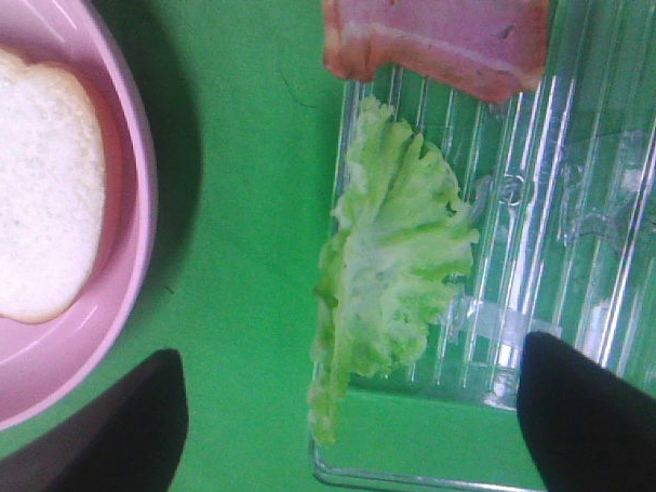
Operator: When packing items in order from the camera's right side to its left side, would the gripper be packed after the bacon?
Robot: yes
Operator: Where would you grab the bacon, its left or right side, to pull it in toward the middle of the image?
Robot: left
